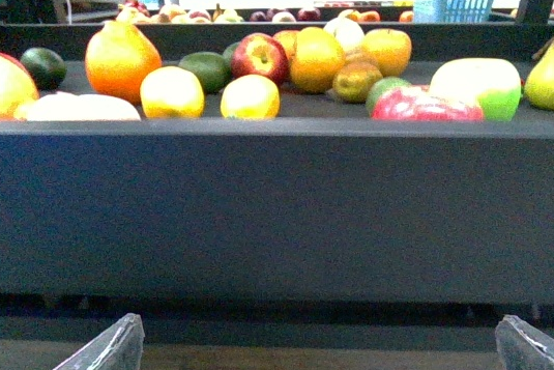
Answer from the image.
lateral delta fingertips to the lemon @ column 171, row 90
13.5 cm to the left.
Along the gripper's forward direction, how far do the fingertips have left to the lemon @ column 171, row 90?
40.6 cm.
